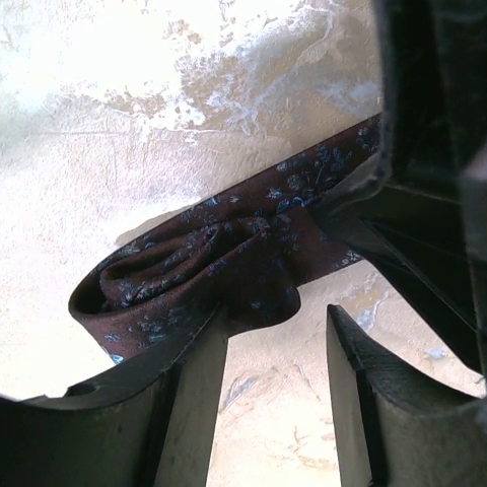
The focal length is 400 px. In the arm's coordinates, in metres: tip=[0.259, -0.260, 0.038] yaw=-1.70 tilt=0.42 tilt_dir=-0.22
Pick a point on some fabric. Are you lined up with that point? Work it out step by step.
Fabric: pixel (249, 244)
Spot straight below the gripper: (275, 312)
Gap right in the picture ~ -0.009 m
Gap up in the picture ~ 0.027 m
Picture right, in the arm's axes = (cos(yaw), sin(yaw)) = (cos(-1.70), sin(-1.70)) = (-0.129, -0.992)
Picture up, in the arm's axes = (-sin(yaw), cos(yaw)) = (0.992, -0.129)
Move = gap right * picture right + gap up * picture up = -0.009 * (-0.129, -0.992) + 0.027 * (0.992, -0.129) = (0.028, 0.005) m
New position = tip + move = (0.259, -0.260) + (0.028, 0.005) = (0.287, -0.255) m
Distance to move = sqrt(0.028**2 + 0.005**2) = 0.028 m
Lined up (within 0.02 m)? 0.028 >= 0.02, so no
